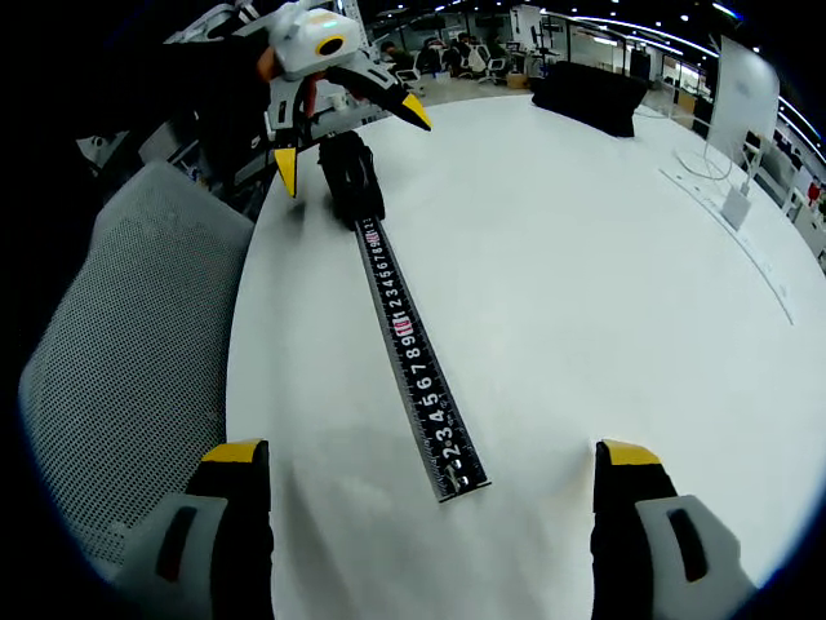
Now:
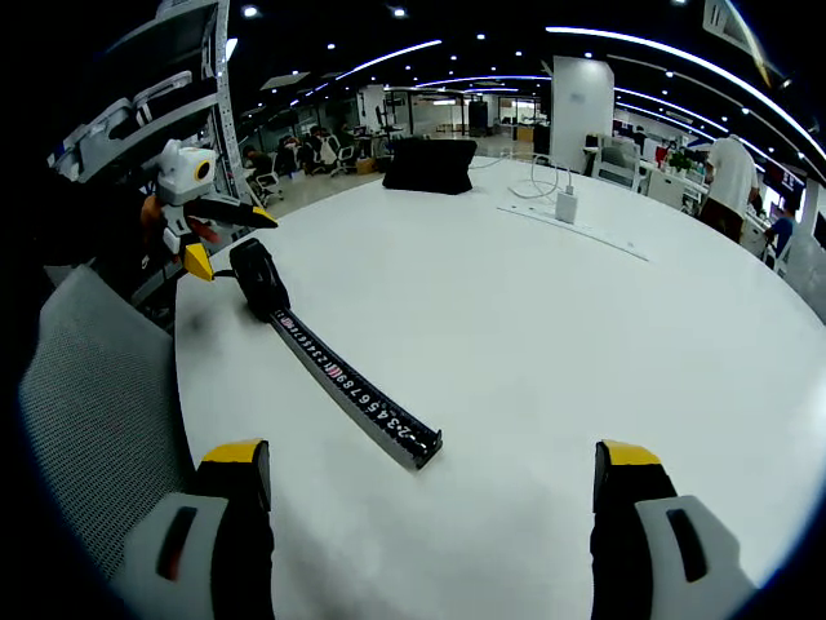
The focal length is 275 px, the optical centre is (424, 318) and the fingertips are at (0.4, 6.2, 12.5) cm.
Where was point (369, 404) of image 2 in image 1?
[427, 394]
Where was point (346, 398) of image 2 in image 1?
[402, 373]
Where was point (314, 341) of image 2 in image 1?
[394, 274]
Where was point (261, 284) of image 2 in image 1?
[349, 186]
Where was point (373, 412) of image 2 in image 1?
[427, 408]
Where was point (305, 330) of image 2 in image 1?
[389, 253]
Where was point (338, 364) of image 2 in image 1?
[412, 319]
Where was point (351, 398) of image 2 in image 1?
[409, 376]
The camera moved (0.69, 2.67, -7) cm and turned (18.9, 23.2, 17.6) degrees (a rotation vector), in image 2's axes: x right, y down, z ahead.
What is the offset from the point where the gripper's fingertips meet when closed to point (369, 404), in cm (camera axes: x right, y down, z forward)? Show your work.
Match in image 1: (427, 394)
Lens distortion: small
With the camera's turn undone = (427, 394) rotated by (-18.9, -23.2, -17.6) degrees = (347, 529)
Parallax in y = 529 - 404 = 125 px
Pixels from centre = 529 - 318 = 211 px
Depth = (focal length * move down - pixels from centre * move ahead) / parallax = (275 * 2.67 - 211 * (-7)) / 125 = (734.25 - (-1477)) / 125 = 2211.25 / 125 = 17.7 cm
Right of the camera: about -3.7 cm
Down from the camera: about 5.9 cm
Offset = (right, down, depth) - fingertips = (-3.7, 5.9, 17.7) - (0.4, 6.2, 12.5) = (-4.1, -0.3, 5.2) cm
Would closing now pinch that exact spot? no
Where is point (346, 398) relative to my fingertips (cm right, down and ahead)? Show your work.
Match in image 1: (402, 373)
Lens distortion: small
With the camera's turn undone = (402, 373) rotated by (-18.9, -23.2, -17.6) degrees = (308, 518)
Parallax in y = 518 - 398 = 120 px
Pixels from centre = 518 - 318 = 200 px
Depth = (focal length * move down - pixels from centre * move ahead) / parallax = (275 * 2.67 - 200 * (-7)) / 120 = (734.25 - (-1400)) / 120 = 2134.25 / 120 = 17.8 cm
Right of the camera: about -5.4 cm
Down from the camera: about 5.5 cm
Offset = (right, down, depth) - fingertips = (-5.4, 5.5, 17.8) - (0.4, 6.2, 12.5) = (-5.8, -0.7, 5.3) cm
Would closing now pinch that exact spot? no
